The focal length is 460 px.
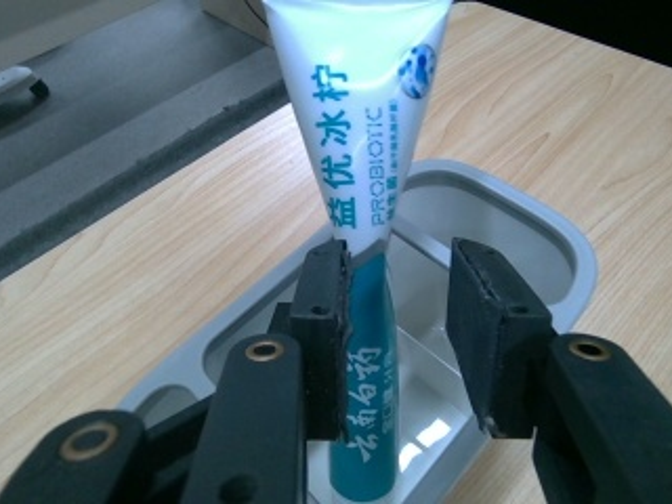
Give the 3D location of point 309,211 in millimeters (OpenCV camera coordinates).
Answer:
(-18, -28, 311)

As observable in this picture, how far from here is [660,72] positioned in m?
0.358

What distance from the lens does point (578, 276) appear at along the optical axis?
0.130 metres

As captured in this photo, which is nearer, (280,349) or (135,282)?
(280,349)

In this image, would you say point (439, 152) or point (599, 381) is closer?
point (599, 381)

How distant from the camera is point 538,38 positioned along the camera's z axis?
1.331 ft

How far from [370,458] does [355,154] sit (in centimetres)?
9.9

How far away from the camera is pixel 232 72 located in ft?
5.059

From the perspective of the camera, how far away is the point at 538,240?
151 millimetres

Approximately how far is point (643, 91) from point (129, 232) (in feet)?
1.316

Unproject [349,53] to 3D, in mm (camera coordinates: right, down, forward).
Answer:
(3, -37, 84)

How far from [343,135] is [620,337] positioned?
0.216 metres

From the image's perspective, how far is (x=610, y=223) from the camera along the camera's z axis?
0.905 feet

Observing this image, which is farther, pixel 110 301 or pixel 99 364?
pixel 110 301

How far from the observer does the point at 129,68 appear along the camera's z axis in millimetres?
1627

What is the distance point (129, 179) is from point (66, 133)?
352mm

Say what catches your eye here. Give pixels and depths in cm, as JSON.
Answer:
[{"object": "grey holder", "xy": [528, 225], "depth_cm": 15.2}]

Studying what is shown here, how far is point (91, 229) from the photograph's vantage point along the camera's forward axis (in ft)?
1.061
